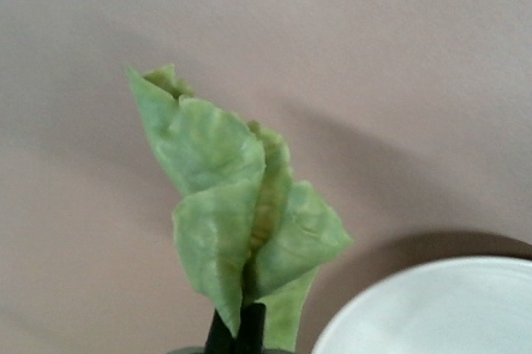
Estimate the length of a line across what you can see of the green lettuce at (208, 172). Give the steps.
Physical size ≈ 9.9 cm
Endpoints: (137, 72), (302, 303)
Apparent size = √((302 − 137)² + (303 − 72)²) = 284 px
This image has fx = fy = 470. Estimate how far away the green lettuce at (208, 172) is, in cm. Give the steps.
Depth = focal length × physical size ÷ apparent size = 470 × 9.9 ÷ 284 = 16.4 cm
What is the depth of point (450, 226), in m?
0.254
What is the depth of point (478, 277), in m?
0.239
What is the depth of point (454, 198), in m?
0.250
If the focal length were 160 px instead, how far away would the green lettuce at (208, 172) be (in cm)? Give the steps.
Depth = focal length × physical size ÷ apparent size = 160 × 9.9 ÷ 284 = 5.6 cm
